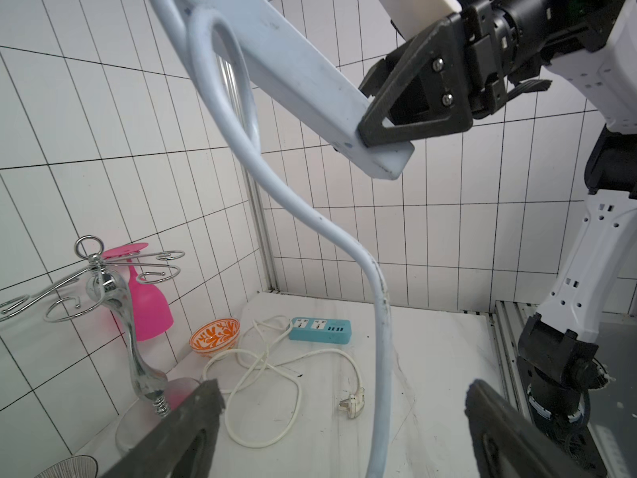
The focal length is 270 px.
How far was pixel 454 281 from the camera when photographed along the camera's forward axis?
695 millimetres

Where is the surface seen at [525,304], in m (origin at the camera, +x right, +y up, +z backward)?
(0.519, -0.154, -0.637)

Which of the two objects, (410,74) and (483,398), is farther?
(410,74)

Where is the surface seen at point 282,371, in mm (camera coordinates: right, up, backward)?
(-73, -263, -573)

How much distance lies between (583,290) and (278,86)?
17.88 inches

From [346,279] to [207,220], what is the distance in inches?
16.85

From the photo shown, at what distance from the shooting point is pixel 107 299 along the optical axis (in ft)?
1.41

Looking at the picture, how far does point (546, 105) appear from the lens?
0.50 m

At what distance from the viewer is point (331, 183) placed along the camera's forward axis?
74.6 cm

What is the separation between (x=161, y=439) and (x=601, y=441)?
0.58 metres

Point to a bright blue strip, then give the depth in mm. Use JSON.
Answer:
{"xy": [320, 330], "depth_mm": 630}

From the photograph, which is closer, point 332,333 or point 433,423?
point 433,423

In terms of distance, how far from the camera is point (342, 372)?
547 millimetres

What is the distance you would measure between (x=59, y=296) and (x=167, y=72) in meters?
0.47

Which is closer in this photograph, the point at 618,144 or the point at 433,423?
the point at 618,144

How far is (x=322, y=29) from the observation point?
0.62 metres

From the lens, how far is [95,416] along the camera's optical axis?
1.740 ft

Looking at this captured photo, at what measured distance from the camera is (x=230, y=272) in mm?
801

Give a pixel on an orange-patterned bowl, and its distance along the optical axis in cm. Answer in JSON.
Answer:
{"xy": [215, 337], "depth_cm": 66.7}

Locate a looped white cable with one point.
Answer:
(272, 373)
